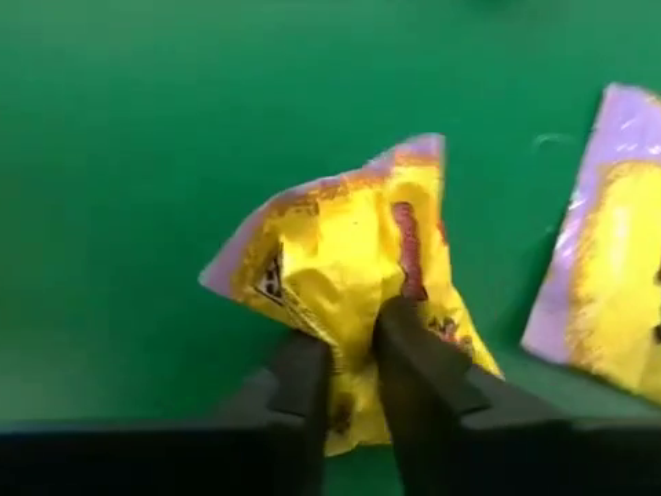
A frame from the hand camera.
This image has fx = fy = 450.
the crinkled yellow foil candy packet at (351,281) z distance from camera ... 90 mm.
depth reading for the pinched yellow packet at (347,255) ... 91 mm.
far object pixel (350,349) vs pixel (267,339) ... Pixel (267,339).
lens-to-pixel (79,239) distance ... 112 mm.
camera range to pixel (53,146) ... 115 mm.
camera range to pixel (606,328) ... 111 mm.
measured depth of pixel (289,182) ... 118 mm.
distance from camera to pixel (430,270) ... 99 mm.
